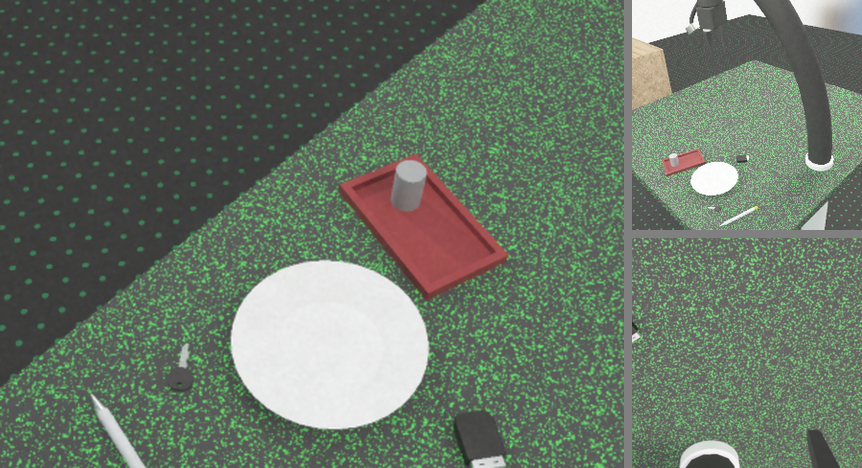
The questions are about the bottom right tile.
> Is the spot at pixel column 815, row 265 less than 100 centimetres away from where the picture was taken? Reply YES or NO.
YES
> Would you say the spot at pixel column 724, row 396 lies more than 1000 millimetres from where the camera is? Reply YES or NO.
NO
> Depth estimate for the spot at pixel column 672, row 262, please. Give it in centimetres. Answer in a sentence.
Looking through the camera, the spot at pixel column 672, row 262 is about 40.2 centimetres away.
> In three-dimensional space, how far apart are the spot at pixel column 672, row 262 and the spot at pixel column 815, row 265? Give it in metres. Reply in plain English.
Straight-line distance, the spot at pixel column 672, row 262 to the spot at pixel column 815, row 265: 0.162 metres.
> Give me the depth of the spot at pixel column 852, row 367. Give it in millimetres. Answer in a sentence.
The spot at pixel column 852, row 367 appears at a camera distance of 506 millimetres.
